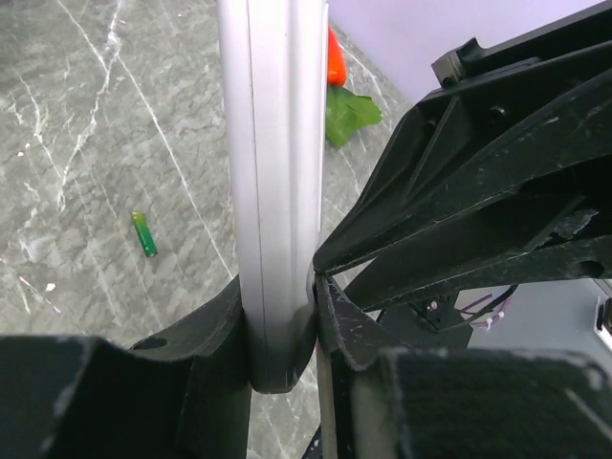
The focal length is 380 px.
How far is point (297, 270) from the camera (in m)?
0.10
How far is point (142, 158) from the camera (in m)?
0.37
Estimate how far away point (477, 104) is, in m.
0.13
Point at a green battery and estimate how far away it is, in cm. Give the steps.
Position in the image: (144, 233)
Edges: (136, 212), (152, 256)
Size in pixels = sqrt((152 - 136)^2 + (256 - 212)^2) = 47 px
Actual size ≈ 4.3 cm
Distance from the camera = focal length * actual size / size in pixels = 380 * 4.3 / 47 = 34.8 cm
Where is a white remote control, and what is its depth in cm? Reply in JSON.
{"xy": [272, 172], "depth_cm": 8.0}
